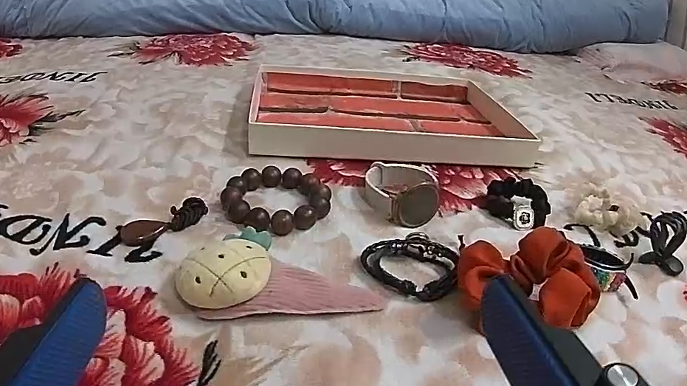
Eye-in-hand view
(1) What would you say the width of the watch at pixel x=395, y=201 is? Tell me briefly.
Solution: The watch at pixel x=395, y=201: about 6.7 cm.
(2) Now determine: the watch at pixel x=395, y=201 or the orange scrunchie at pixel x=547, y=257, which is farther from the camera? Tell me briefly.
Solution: The watch is the farther one.
